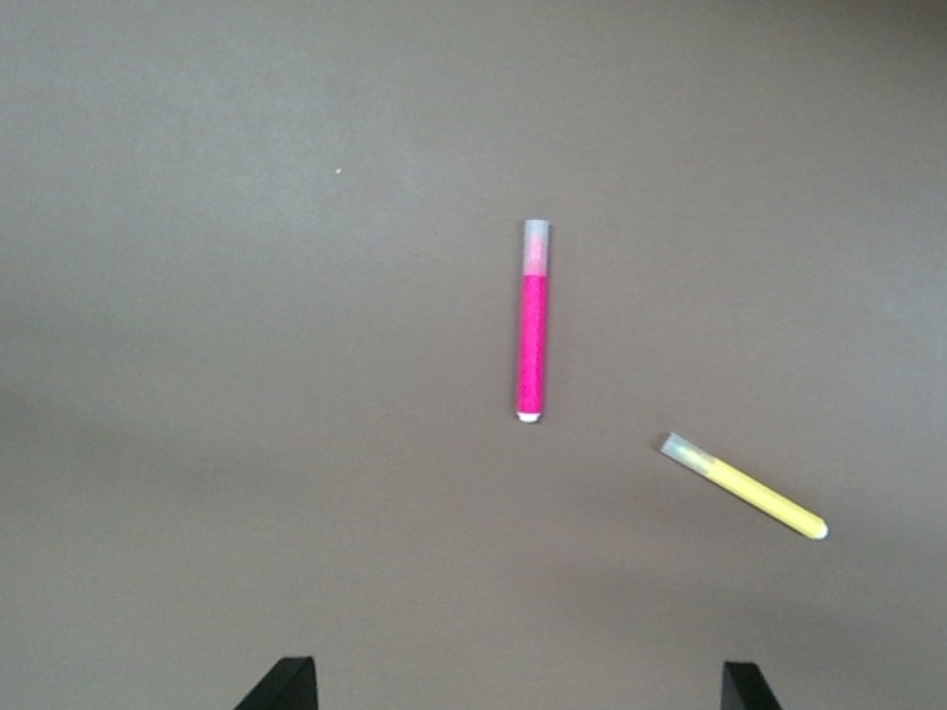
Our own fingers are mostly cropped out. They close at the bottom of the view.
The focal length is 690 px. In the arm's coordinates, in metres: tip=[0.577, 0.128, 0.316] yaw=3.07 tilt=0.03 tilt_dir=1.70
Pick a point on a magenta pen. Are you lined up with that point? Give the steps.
Magenta pen: at (530, 343)
Spot straight below the gripper: (550, 446)
Offset right in the picture ≈ -0.011 m
Offset up in the picture ≈ 0.072 m
Picture right, in the arm's axes = (cos(yaw), sin(yaw)) = (cos(3.07), sin(3.07)) = (-0.997, 0.072)
Picture up, in the arm's axes = (-sin(yaw), cos(yaw)) = (-0.072, -0.997)
Move = offset right × picture right + offset up × picture up = -0.011 × (-0.997, 0.072) + 0.072 × (-0.072, -0.997) = (0.006, -0.073) m
Goal = tip + move = (0.577, 0.128) + (0.006, -0.073) = (0.583, 0.055) m
Distance to move = √(0.006² + (-0.073)²) = 0.073 m
Lined up (within 0.02 m)? 0.073 ≥ 0.02, so no
